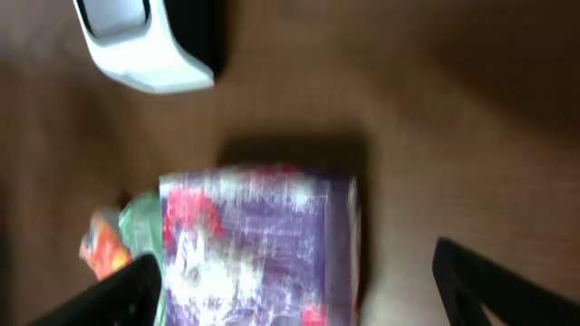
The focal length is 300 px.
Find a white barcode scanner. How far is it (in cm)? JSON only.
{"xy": [146, 41], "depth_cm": 19.2}
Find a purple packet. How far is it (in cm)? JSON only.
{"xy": [258, 244], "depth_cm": 15.8}
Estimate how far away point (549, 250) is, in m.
0.151
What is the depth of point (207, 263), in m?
0.164
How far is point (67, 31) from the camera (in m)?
0.345
